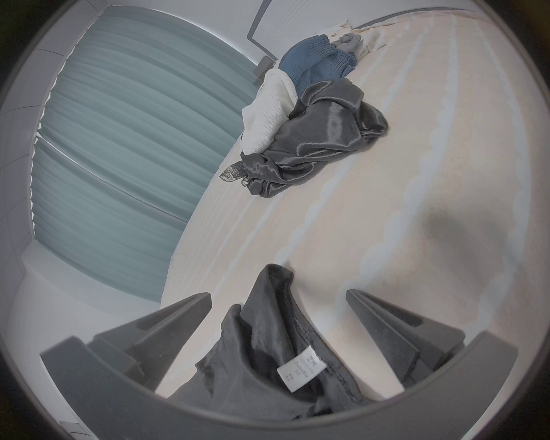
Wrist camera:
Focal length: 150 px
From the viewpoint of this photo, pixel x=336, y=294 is 9.7 cm away.
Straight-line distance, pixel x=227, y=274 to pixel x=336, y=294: 18.6 cm.
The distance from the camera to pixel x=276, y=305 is 11.5 cm.
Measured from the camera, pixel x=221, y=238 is 31.9 cm away.
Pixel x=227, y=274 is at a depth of 23.2 cm.
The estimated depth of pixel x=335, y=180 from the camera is 14.4 cm.
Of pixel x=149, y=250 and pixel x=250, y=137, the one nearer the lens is pixel x=250, y=137.
